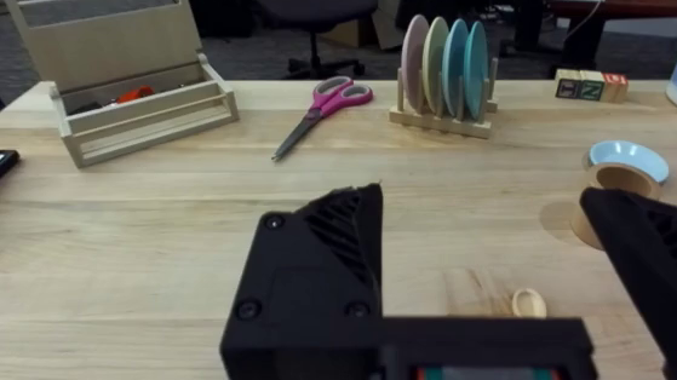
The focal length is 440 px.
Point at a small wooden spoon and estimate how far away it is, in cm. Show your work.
Pixel: (528, 305)
Edge pixels: (512, 303), (545, 303)
Size in pixels = 545 - 512 = 33 px
True size ≈ 2.5 cm
Distance = focal length · true size / size in pixels = 440 · 2.5 / 33 = 33.3 cm
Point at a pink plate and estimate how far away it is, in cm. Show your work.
Pixel: (418, 27)
Edge pixels: (409, 102), (417, 14)
Size in pixels = √((417 - 409)² + (102 - 14)²) = 88 px
True size ≈ 10.2 cm
Distance = focal length · true size / size in pixels = 440 · 10.2 / 88 = 51.0 cm
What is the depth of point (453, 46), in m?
0.482
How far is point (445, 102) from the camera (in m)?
0.515
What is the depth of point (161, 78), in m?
0.589
